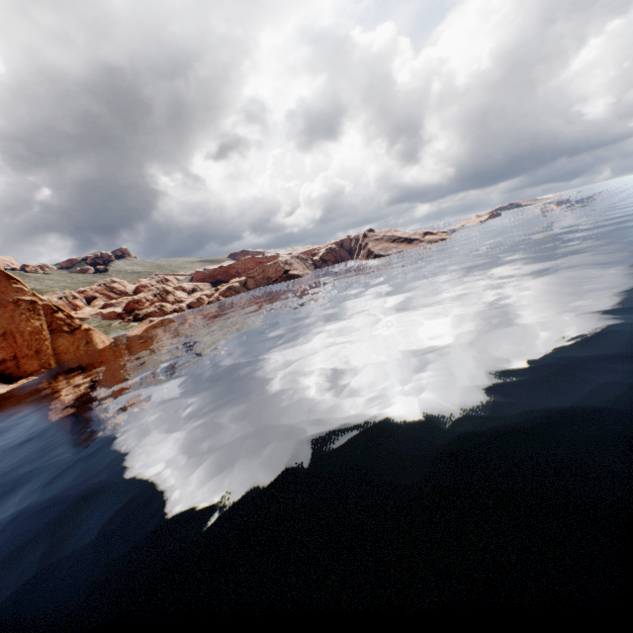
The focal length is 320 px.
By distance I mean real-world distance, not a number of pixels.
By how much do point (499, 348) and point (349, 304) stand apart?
2562cm

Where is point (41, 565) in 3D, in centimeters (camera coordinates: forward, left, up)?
(1141, 993, -897)

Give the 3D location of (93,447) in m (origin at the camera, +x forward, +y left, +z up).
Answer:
(19.86, 13.99, -8.22)

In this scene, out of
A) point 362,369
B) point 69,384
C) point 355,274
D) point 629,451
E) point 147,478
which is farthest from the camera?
point 355,274

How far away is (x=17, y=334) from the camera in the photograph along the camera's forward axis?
5088cm

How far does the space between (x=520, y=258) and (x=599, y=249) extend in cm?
841

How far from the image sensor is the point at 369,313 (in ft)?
117

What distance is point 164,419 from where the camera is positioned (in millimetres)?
21234

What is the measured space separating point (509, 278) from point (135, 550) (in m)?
38.5

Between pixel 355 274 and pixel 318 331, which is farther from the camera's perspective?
pixel 355 274

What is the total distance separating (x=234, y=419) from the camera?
18.7 m

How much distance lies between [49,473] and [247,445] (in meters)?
12.3

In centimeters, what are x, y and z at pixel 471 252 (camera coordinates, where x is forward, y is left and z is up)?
(6253, -3058, 1260)

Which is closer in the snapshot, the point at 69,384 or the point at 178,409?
the point at 178,409

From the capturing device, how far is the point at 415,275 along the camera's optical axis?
52.8m

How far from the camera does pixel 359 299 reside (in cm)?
4506

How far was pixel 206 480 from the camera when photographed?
45.3ft

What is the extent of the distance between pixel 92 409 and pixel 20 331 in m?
37.9

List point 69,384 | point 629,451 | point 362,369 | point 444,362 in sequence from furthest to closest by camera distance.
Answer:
point 69,384, point 362,369, point 444,362, point 629,451

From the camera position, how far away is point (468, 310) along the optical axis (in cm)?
2755

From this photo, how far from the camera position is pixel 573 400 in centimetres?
1282

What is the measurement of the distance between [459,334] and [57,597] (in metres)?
23.5
